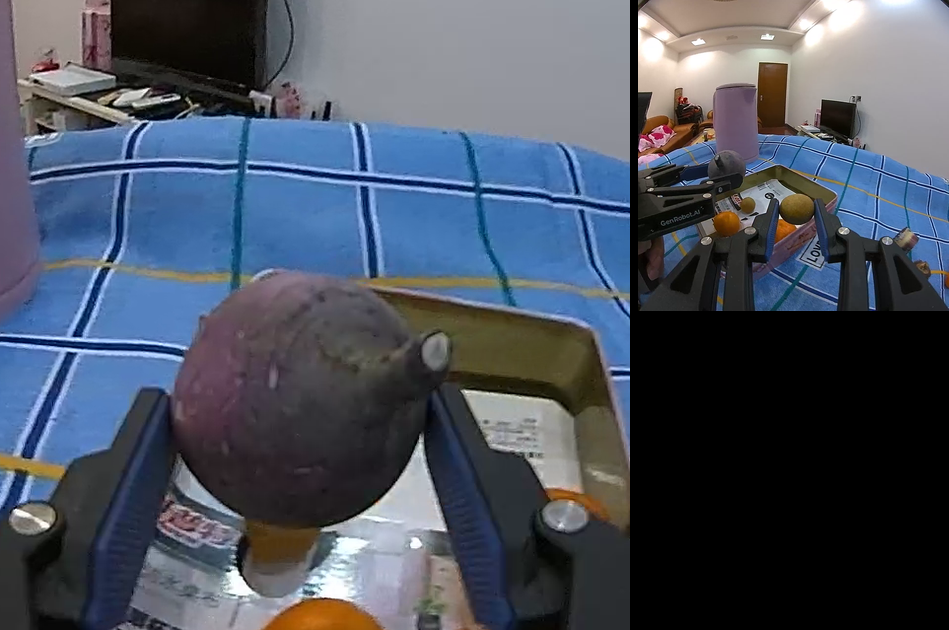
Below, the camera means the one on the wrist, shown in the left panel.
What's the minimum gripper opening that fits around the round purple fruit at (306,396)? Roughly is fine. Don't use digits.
Two inches.
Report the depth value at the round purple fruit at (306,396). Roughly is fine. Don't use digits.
Four inches.
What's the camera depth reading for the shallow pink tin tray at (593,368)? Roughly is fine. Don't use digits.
Nine inches.
